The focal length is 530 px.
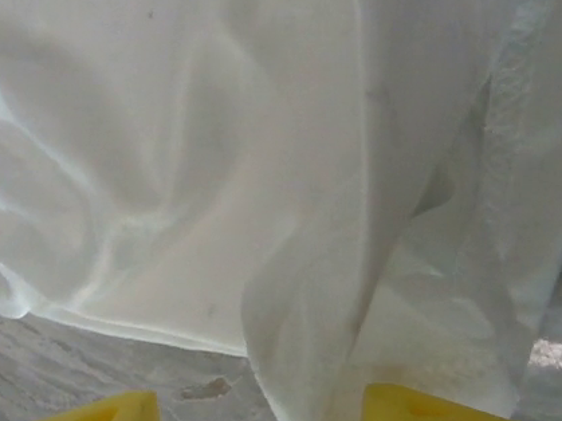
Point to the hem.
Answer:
(360, 402)

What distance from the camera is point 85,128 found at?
0.158 metres

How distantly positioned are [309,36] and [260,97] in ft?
0.064

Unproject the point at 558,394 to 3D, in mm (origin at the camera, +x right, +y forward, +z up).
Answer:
(61, 117, -41)

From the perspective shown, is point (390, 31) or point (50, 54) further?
point (50, 54)

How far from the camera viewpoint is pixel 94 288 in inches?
6.55

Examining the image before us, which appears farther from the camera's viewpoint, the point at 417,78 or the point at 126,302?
the point at 126,302

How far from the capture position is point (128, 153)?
0.507ft

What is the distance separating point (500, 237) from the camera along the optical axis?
0.366ft

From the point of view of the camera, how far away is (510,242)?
4.38 inches

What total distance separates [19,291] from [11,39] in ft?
0.291

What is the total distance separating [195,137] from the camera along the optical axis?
0.466ft

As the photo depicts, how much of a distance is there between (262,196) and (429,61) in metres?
0.056

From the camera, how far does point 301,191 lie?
131 millimetres

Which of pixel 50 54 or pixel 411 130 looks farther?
pixel 50 54

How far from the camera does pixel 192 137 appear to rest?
0.142 m

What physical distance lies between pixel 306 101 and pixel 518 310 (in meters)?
0.066

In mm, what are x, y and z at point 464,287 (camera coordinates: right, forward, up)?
(38, 109, -16)
